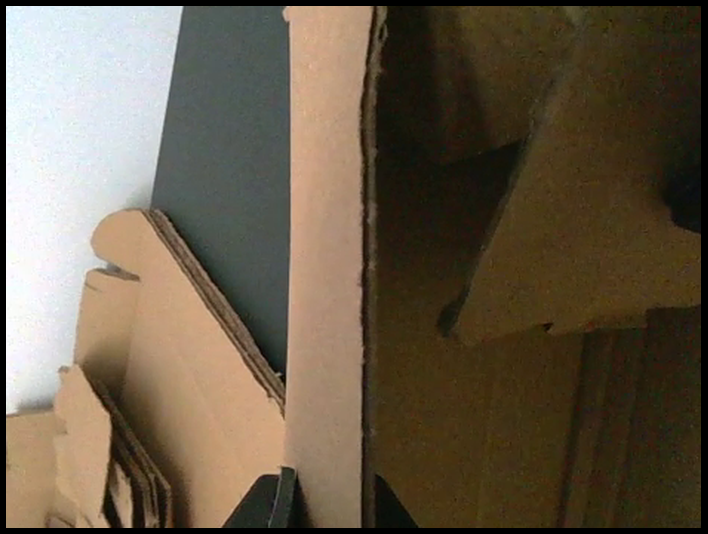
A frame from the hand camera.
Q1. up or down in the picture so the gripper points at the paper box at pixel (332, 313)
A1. up

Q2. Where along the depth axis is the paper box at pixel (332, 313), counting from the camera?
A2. 7.5 centimetres

